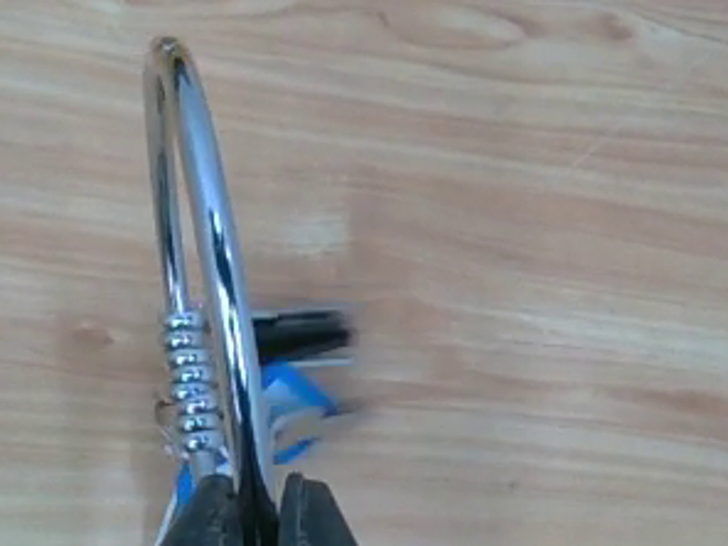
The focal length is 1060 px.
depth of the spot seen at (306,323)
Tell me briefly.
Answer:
0.279 meters.
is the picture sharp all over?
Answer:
No, it's soft overall and the items behind the metal loop are blurred.
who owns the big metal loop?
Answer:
Can't tell who owns it from the photo.
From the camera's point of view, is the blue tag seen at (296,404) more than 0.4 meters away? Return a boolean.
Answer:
false
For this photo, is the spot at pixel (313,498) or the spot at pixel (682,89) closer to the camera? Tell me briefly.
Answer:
the spot at pixel (313,498)
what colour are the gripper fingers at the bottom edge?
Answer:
dark grey or black
